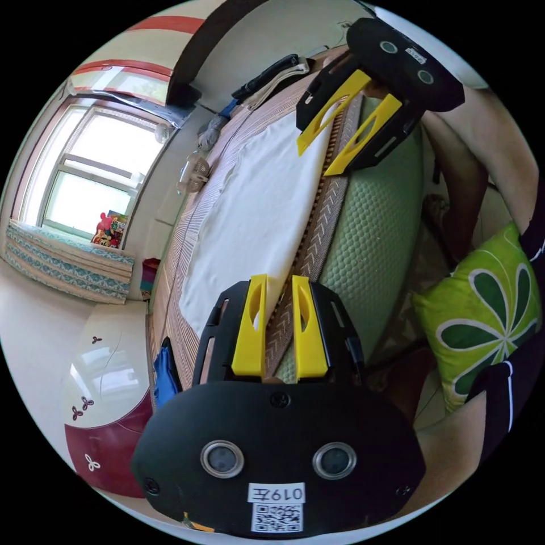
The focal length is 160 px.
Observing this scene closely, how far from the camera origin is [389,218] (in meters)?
0.272

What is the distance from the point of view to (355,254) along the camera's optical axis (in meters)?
0.286

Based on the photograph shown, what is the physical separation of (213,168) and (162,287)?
1532mm

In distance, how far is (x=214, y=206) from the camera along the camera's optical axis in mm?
689

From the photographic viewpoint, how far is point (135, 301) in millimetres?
2523

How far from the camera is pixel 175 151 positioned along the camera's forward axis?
83.66 inches

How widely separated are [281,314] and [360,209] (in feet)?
0.913

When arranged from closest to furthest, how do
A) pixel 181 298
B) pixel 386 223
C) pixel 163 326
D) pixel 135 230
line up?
1. pixel 386 223
2. pixel 181 298
3. pixel 163 326
4. pixel 135 230

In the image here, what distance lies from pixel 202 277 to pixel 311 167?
0.549m

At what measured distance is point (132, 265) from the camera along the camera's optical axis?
2279mm

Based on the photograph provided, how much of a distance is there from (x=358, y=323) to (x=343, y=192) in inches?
10.77

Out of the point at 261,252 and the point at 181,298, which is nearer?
the point at 261,252

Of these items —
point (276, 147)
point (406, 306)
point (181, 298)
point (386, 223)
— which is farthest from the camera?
point (181, 298)

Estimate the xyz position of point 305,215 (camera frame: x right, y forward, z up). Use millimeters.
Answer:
(66, 342, 139)

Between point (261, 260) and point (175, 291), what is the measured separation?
101.9 centimetres

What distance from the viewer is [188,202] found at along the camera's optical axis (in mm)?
1913

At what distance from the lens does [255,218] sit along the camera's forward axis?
1.544 ft

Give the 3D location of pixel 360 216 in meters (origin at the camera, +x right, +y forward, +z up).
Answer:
(0.170, 0.283, 0.123)

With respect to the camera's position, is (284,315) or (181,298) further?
(181,298)

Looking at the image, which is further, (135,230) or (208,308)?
(135,230)

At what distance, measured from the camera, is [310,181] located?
34.3 centimetres

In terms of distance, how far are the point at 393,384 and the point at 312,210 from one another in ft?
2.862

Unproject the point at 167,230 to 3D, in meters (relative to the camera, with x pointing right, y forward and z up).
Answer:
(-2.113, 2.593, 0.904)
